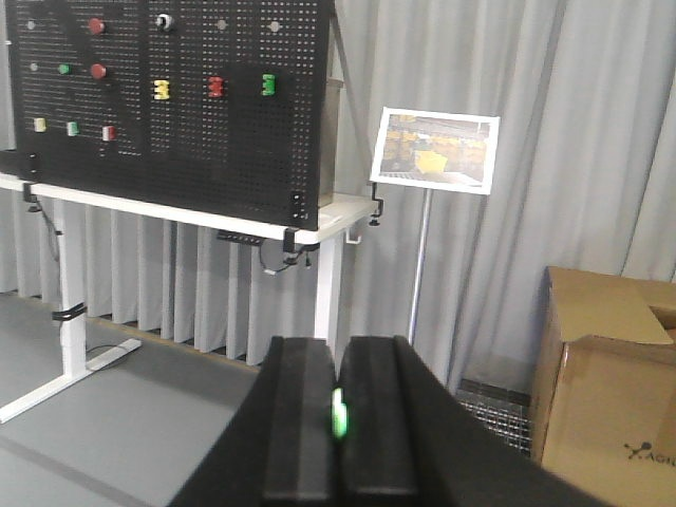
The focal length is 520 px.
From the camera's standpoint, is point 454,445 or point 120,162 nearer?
point 454,445

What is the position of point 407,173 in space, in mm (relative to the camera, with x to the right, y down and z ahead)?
(174, -158, 1301)

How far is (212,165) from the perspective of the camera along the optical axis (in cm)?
131.8

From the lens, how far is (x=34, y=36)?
56.71 inches

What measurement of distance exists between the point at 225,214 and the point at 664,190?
1.316 metres

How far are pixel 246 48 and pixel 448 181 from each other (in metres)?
0.571

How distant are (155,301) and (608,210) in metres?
1.867

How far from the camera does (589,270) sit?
174.4 cm

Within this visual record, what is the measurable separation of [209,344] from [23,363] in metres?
0.726

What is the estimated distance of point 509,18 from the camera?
5.279 ft

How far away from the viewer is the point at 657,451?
1.170 metres

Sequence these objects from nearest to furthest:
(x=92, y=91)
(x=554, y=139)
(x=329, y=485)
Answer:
(x=329, y=485) → (x=92, y=91) → (x=554, y=139)

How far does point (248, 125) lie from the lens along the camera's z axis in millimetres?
1254

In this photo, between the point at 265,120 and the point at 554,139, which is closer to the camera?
the point at 265,120

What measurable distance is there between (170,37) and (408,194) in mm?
913

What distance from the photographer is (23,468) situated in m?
1.579

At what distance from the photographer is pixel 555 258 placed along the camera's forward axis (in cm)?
177.9

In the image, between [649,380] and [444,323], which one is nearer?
[649,380]

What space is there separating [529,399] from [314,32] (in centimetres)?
144.2

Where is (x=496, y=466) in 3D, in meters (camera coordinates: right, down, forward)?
(0.023, 0.033, 0.077)

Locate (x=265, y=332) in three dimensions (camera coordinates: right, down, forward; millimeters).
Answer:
(-295, 392, 2143)

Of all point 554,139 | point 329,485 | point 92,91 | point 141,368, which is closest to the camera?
point 329,485

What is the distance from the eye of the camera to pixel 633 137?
63.37 inches
